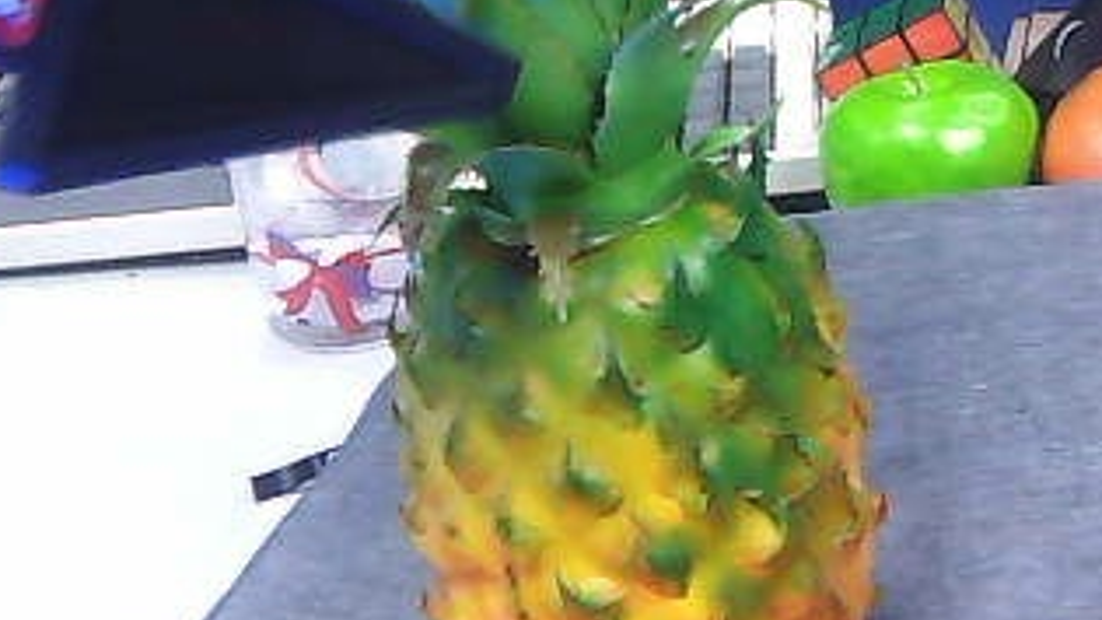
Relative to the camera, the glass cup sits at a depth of 0.554 meters.
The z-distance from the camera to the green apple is 0.547 meters.
